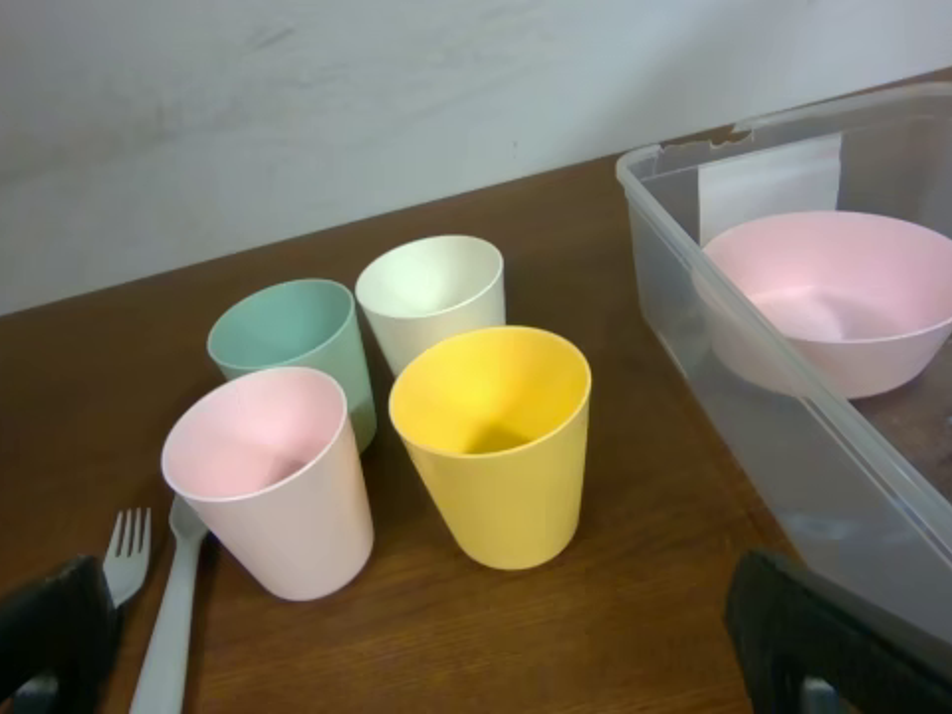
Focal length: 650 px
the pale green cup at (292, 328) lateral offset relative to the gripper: 3 inches to the left
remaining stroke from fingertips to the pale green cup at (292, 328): 10 inches
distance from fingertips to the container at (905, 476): 6 inches
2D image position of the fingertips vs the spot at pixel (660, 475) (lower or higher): lower
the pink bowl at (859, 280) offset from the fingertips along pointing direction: 10 inches
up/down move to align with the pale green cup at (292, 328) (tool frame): 3 inches down
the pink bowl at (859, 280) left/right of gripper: right
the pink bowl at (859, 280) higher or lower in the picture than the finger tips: higher
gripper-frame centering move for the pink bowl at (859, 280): 9 inches to the right, 2 inches down
